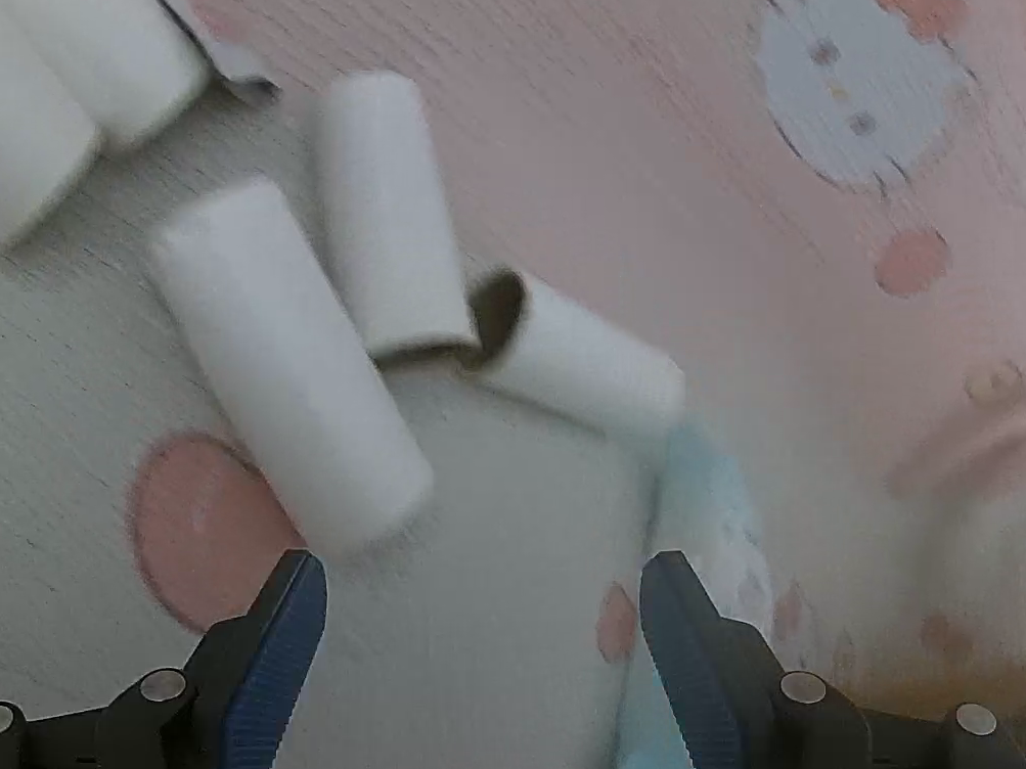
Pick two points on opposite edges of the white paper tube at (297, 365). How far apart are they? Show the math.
Physical size ≈ 4.1 cm
Edge pixels: (223, 407), (356, 334)
Apparent size = √((356 − 223)² + (407 − 334)²) = 152 px
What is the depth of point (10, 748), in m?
0.055
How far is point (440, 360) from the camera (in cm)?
23.5
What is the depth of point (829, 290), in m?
0.399
